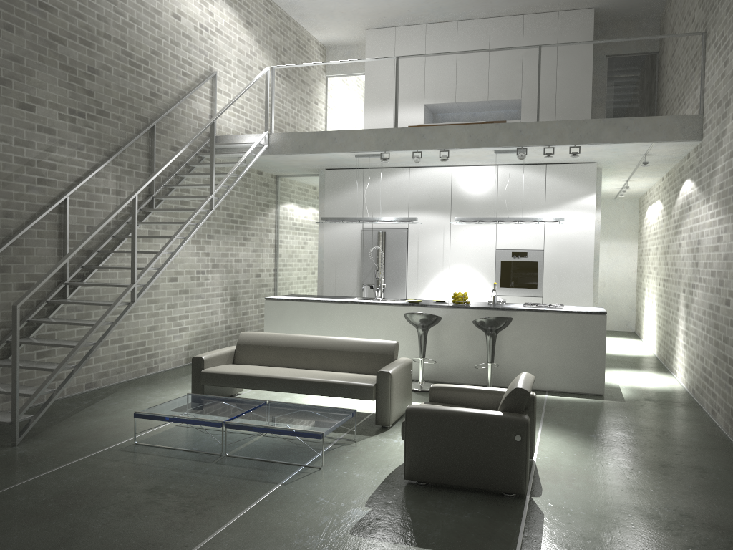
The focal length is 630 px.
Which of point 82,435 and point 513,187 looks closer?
point 82,435

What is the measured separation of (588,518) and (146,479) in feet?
9.57

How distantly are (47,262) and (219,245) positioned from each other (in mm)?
3326

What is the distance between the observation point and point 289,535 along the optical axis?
355 cm

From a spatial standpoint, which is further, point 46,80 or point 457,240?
point 457,240

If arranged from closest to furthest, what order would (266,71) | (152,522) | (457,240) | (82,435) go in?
(152,522) → (82,435) → (266,71) → (457,240)

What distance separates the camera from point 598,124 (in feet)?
25.3

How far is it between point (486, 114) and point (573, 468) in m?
9.02

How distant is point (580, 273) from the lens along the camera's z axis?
30.3 ft

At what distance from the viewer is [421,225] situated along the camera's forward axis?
995cm

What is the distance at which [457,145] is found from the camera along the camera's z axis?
825 cm

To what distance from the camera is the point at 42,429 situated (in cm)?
555

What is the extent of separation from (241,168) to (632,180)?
6767 mm

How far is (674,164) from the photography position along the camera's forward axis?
923cm

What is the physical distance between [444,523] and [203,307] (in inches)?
247

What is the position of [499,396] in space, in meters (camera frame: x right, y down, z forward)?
(1.04, 0.95, 4.96)

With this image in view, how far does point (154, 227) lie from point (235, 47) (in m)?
3.53

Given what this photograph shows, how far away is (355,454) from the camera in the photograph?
16.5 ft

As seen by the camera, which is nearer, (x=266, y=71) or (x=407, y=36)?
(x=266, y=71)

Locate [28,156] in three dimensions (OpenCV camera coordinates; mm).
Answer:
(-3310, -1162, 6225)

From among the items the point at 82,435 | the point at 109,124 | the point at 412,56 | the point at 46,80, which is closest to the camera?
the point at 82,435

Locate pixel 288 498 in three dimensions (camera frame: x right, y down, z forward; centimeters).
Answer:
(-50, 144, 408)

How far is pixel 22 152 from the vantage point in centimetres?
615
